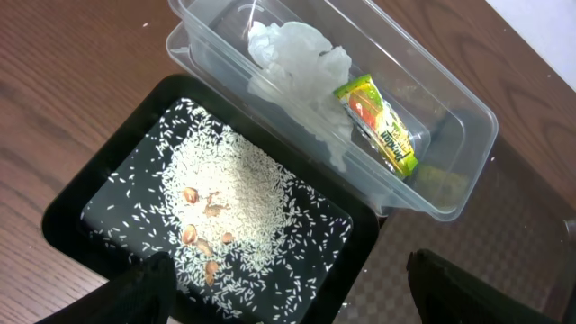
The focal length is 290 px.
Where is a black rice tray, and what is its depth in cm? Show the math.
Position in the image: (276, 232)
Endpoints: (103, 148), (340, 305)
Span in pixels = √((340 - 103)² + (305 - 148)²) = 284 px
Actual span ≈ 28.5 cm
Depth = focal length × actual span / span in pixels = 290 × 28.5 / 284 = 29.1 cm
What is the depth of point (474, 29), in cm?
45.9
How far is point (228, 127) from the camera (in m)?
0.323
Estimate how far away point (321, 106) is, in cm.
33.0
